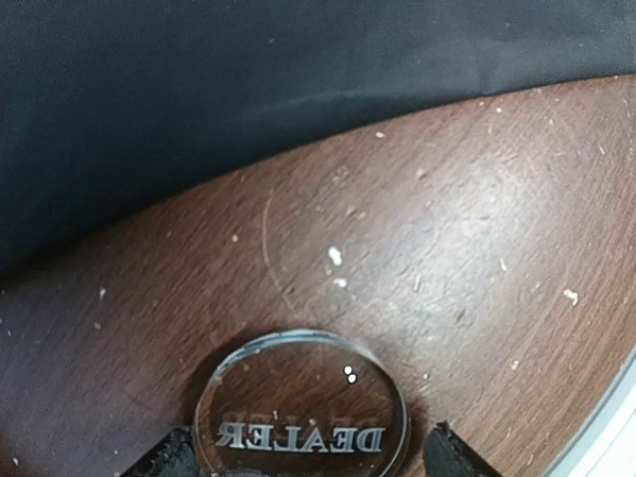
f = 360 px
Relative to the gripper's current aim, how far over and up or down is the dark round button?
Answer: 3 millimeters left, then 9 millimeters up
